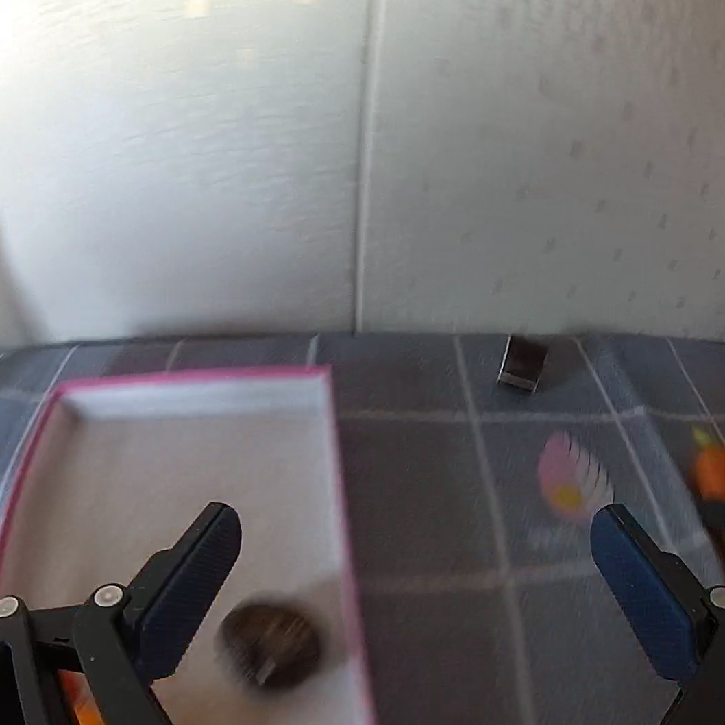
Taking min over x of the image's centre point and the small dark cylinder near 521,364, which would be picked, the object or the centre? The centre
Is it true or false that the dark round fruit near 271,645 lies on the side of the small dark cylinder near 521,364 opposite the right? True
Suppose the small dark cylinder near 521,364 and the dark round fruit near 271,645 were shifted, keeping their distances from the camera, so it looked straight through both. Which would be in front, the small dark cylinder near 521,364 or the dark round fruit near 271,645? The dark round fruit
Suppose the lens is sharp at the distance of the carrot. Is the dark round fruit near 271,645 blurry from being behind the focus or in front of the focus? In front of the focus
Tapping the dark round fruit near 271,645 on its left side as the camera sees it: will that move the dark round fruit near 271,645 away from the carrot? No
